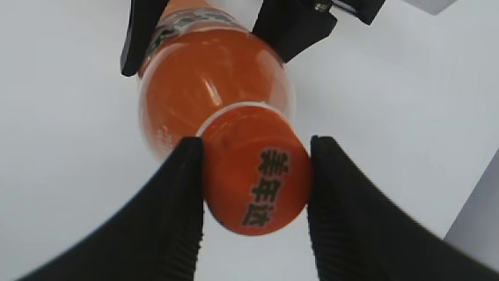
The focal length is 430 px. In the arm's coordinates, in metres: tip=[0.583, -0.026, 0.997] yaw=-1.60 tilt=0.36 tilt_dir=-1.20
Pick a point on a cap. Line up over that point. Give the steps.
Cap: at (259, 185)
Going straight down, the gripper lands at: (258, 172)
Offset right in the picture ≈ -0.004 m
Offset up in the picture ≈ 0.003 m
Picture right, in the arm's axes = (cos(yaw), sin(yaw)) = (cos(-1.60), sin(-1.60)) = (-0.029, -1.000)
Picture up, in the arm's axes = (-sin(yaw), cos(yaw)) = (1.000, -0.029)
Move = offset right × picture right + offset up × picture up = -0.004 × (-0.029, -1.000) + 0.003 × (1.000, -0.029) = (0.003, 0.004) m
New position = tip + move = (0.583, -0.026) + (0.003, 0.004) = (0.586, -0.022) m
Distance to move = √(0.003² + 0.004²) = 0.005 m
Already lined up (within 0.02 m)? 0.005 < 0.02, so yes
